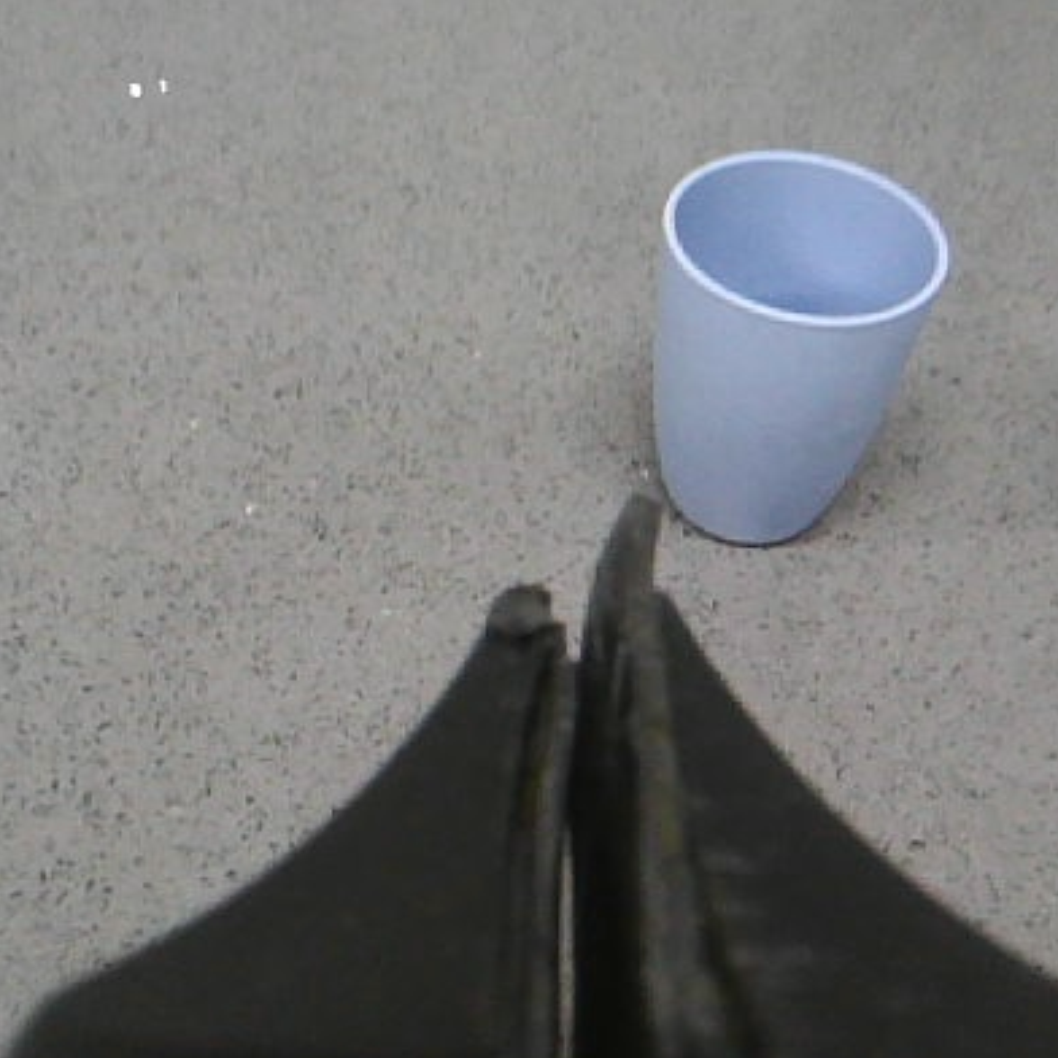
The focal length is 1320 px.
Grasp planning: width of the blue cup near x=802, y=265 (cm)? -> It's about 7.0 cm across.
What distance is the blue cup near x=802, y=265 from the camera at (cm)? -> Maybe 41.2 cm.
